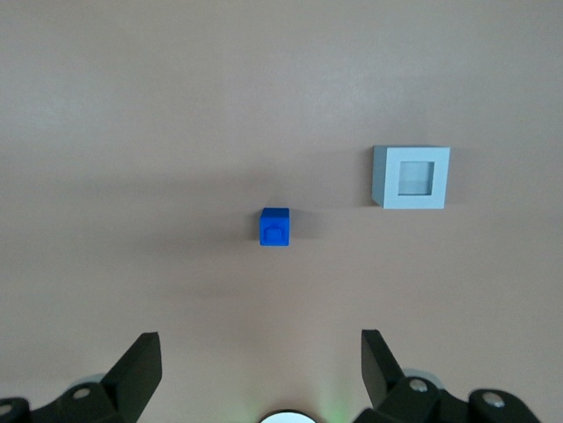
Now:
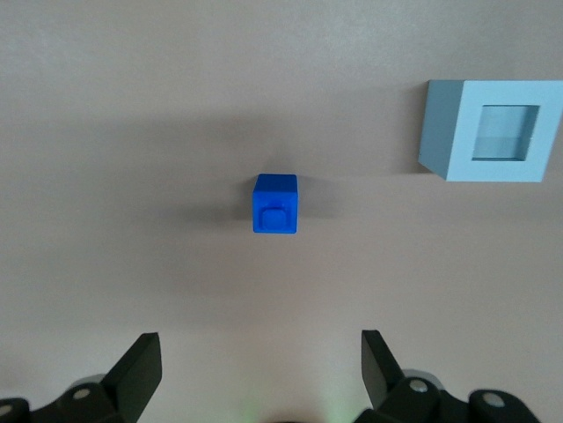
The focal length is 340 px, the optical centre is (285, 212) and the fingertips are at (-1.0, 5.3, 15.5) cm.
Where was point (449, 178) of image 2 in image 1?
[385, 206]
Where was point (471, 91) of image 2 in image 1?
[392, 153]
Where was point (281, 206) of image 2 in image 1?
[278, 226]
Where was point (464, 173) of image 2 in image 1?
[394, 203]
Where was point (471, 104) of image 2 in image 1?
[392, 161]
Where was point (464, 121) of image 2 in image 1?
[390, 171]
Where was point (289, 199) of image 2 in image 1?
[284, 222]
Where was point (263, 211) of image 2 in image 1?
[266, 230]
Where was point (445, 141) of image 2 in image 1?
[382, 184]
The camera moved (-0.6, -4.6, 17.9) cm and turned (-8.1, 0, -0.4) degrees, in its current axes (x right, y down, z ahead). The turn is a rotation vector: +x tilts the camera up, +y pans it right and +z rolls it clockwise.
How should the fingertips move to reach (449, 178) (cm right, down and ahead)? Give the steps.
In image 1: (385, 206)
Lens distortion: small
Corrected for the turn = (385, 206) rotated by (8.1, 0, 0.4) degrees = (386, 158)
Disparity in x = 386 − 449 = -63 px
Pixels from centre = 386 − 285 = 101 px
Depth = (focal length × move right − pixels from centre × move ahead) ÷ disparity = (340 × (-0.6) − 101 × 17.9) ÷ (-63) = (-204 − 1807.9) ÷ (-63) = -2011.9 ÷ (-63) = 31.9 cm
Right of the camera = (x − centre x) × depth ÷ focal length = (449 − 285) × 31.9 ÷ 340 = 15.4 cm
Down from the camera = (y − centre y) × depth ÷ focal length = (178 − 212) × 31.9 ÷ 340 = -3.2 cm
From the fingertips = (right, down, depth) − fingertips = (15.4, -3.2, 31.9) − (-1.0, 5.3, 15.5) = (16.4, -8.5, 16.4) cm
Between the fingers? no
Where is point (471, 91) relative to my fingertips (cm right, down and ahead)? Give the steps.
In image 1: (392, 153)
Lens distortion: small
Corrected for the turn = (392, 153) rotated by (8.1, 0, 0.4) degrees = (396, 103)
Disparity in x = 396 − 471 = -75 px
Pixels from centre = 396 − 285 = 111 px
Depth = (focal length × move right − pixels from centre × move ahead) ÷ disparity = (340 × (-0.6) − 111 × 17.9) ÷ (-75) = (-204 − 1986.9) ÷ (-75) = -2190.9 ÷ (-75) = 29.2 cm
Right of the camera ≈ 16.1 cm
Down from the camera ≈ -10.5 cm
From the fingertips = (right, down, depth) − fingertips = (16.1, -10.5, 29.2) − (-1.0, 5.3, 15.5) = (17.1, -15.8, 13.7) cm
Between the fingers? no
